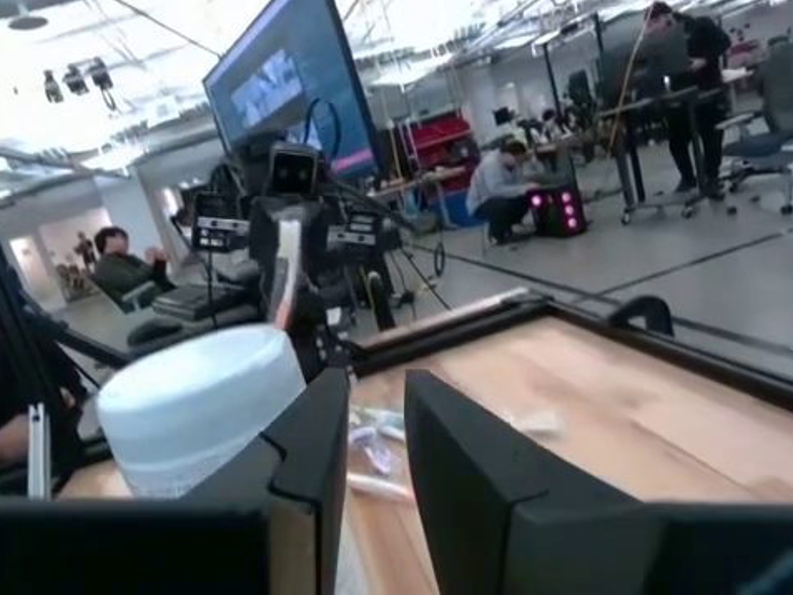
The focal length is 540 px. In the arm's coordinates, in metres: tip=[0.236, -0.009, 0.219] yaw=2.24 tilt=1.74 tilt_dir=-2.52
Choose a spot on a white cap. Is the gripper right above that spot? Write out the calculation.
White cap: pixel (188, 403)
Spot straight below the gripper: below the image
Gap right in the image ≈ -0.085 m
Gap up in the image ≈ 0.127 m
Image right, in the arm's axes = (cos(yaw), sin(yaw)) = (cos(2.24), sin(2.24)) = (-0.620, 0.784)
Image up, in the arm's axes = (-sin(yaw), cos(yaw)) = (-0.784, -0.620)
Move = gap right · image right + gap up · image up = -0.085 · (-0.620, 0.784) + 0.127 · (-0.784, -0.620) = (-0.047, -0.145) m
New position = tip + move = (0.236, -0.009) + (-0.047, -0.145) = (0.189, -0.154) m
Length of the move = √((-0.047)² + (-0.145)²) = 0.152 m
Lined up (within 0.02 m)? 0.152 ≥ 0.02, so no
